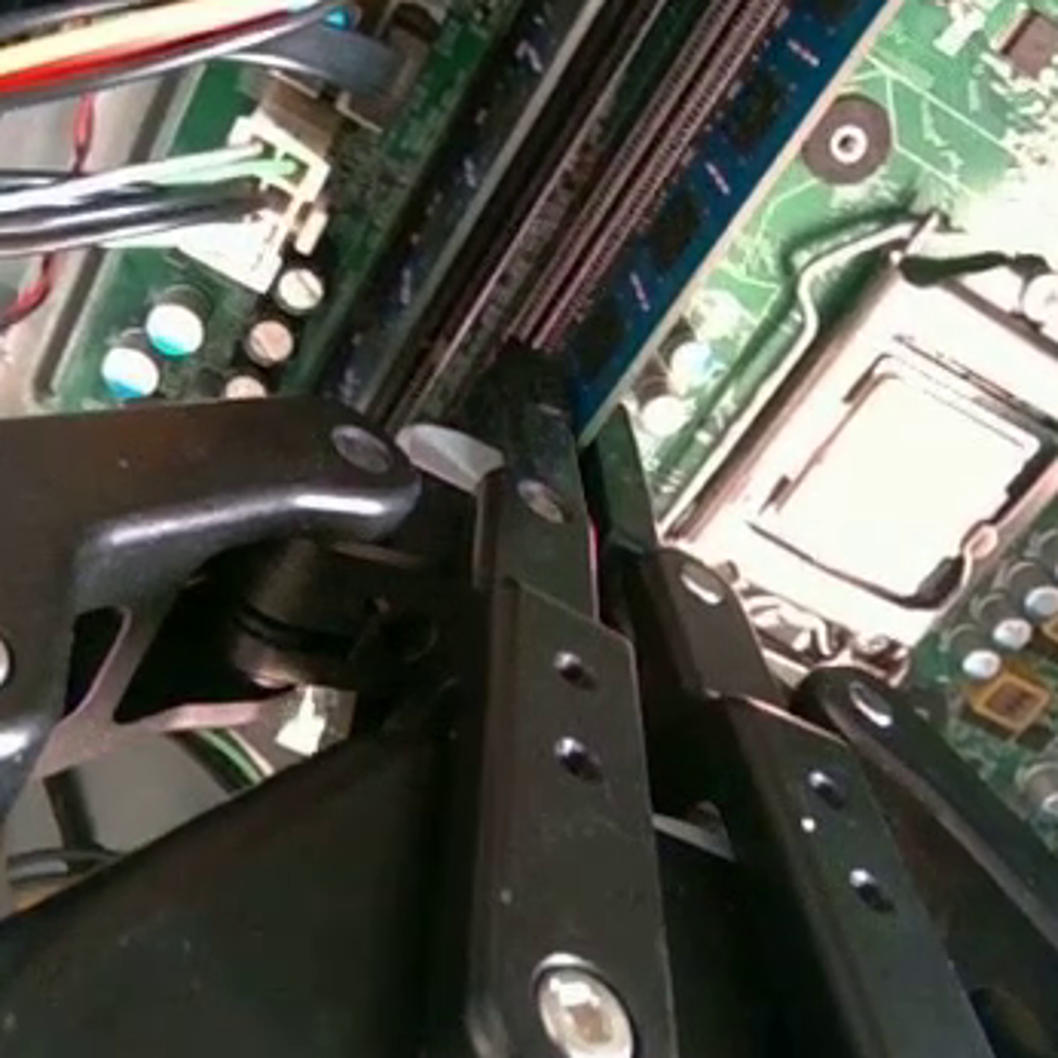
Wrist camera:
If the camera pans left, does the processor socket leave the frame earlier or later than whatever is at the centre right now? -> earlier
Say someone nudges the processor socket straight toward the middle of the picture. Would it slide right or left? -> left
